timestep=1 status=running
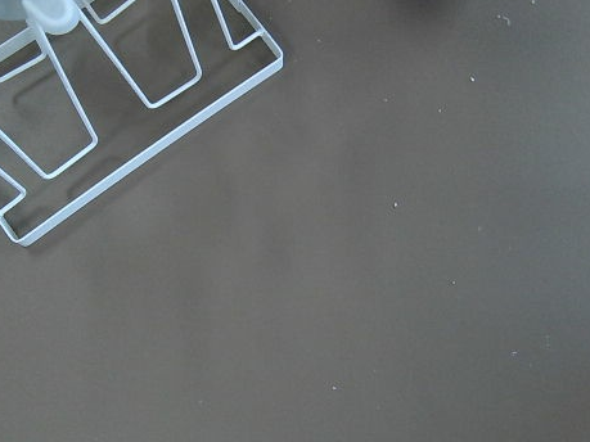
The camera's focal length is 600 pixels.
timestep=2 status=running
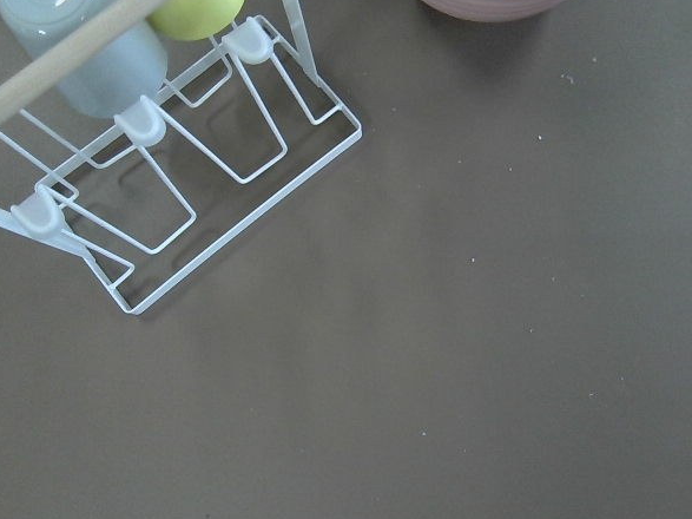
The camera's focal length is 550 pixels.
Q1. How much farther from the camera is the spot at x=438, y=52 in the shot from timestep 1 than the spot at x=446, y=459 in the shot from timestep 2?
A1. 0.063 m.

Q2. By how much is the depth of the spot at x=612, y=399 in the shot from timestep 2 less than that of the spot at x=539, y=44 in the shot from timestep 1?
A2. 0.066 m.

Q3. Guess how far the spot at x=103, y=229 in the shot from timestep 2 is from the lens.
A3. 0.433 m.

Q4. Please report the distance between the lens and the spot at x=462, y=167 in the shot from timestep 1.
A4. 0.429 m.

